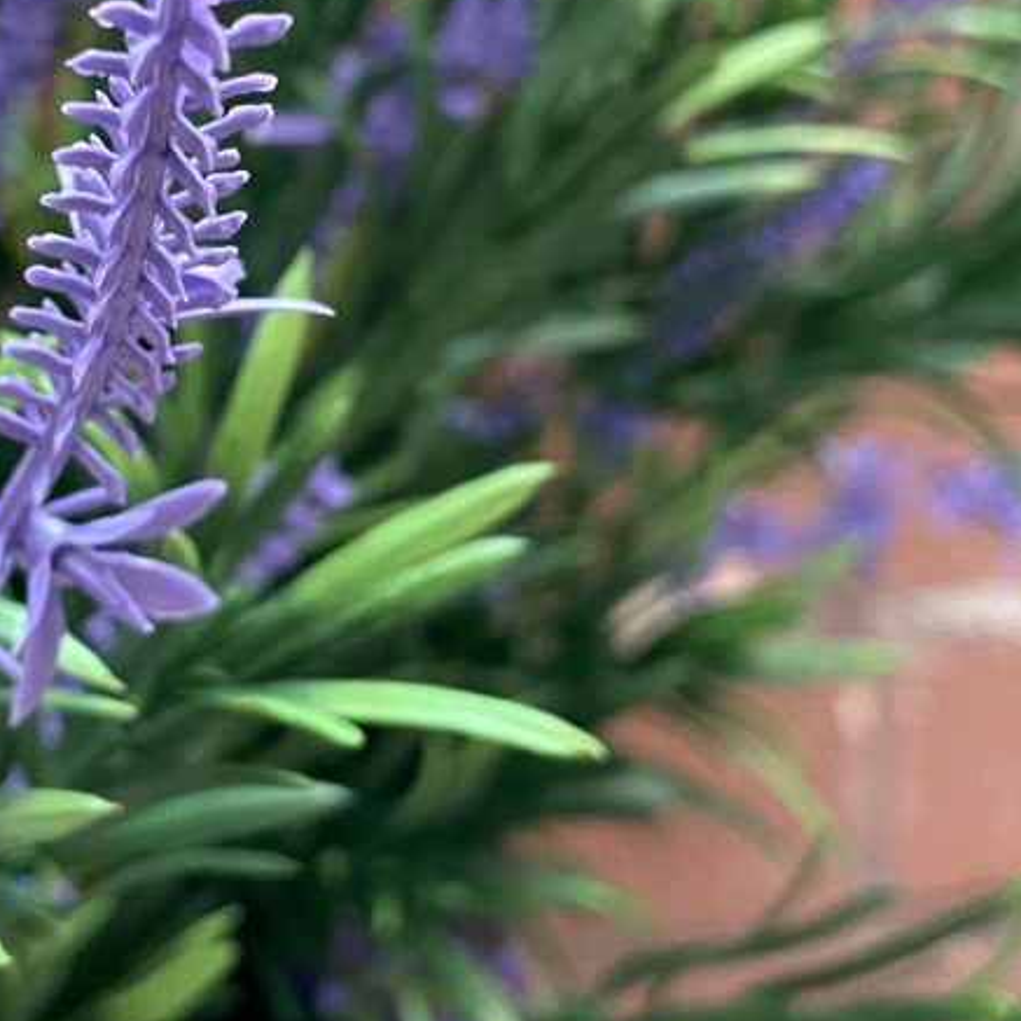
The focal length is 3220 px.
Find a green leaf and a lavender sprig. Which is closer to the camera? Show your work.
Green leaf: pixel (438, 713), depth ≈ 38.0 cm
Lavender sprig: pixel (66, 374), depth ≈ 30.9 cm
Compare the depths: 30.9 < 38.0
Answer: lavender sprig
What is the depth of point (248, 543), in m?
0.43
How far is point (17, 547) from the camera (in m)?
0.33
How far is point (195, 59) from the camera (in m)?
0.28
